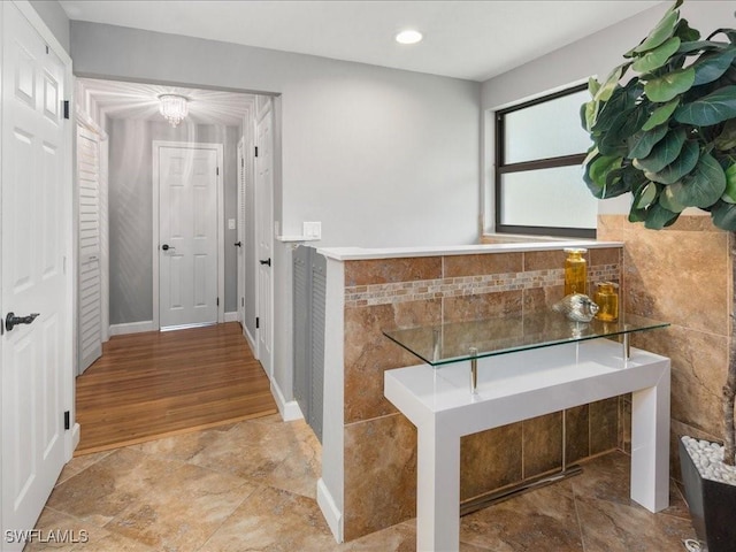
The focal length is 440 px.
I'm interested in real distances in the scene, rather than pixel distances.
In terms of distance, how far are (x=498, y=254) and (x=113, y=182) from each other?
14.8 feet

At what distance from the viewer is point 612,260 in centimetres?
241

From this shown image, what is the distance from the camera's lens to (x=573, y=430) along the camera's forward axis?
7.68 feet

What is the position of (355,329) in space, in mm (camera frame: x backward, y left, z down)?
(-1710, 47, 208)

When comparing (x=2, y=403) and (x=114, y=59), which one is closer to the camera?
(x=2, y=403)

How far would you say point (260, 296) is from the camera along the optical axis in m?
3.79

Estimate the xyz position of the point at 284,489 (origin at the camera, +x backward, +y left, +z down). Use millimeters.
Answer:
(-2139, 405, 1037)

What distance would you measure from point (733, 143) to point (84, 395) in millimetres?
3975

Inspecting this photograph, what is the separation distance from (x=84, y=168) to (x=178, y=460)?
2838 millimetres

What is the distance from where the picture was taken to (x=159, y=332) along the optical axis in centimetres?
501

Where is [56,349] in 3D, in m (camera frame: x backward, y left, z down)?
(-2.15, 1.52, 0.36)

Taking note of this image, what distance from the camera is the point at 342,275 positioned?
169cm

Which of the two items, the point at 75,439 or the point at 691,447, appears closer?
the point at 691,447

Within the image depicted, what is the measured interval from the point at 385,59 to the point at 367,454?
251cm

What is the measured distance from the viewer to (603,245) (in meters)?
2.36

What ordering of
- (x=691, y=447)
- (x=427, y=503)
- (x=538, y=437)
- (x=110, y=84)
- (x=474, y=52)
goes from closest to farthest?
(x=427, y=503)
(x=691, y=447)
(x=538, y=437)
(x=474, y=52)
(x=110, y=84)

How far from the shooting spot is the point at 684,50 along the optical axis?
1360mm

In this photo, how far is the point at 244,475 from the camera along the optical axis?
2250mm

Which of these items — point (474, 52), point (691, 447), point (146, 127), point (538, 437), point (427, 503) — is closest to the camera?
point (427, 503)

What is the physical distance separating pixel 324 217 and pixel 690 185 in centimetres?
206

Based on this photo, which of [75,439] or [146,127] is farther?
[146,127]

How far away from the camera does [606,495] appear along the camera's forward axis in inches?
82.4

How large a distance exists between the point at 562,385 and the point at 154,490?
1.93 m
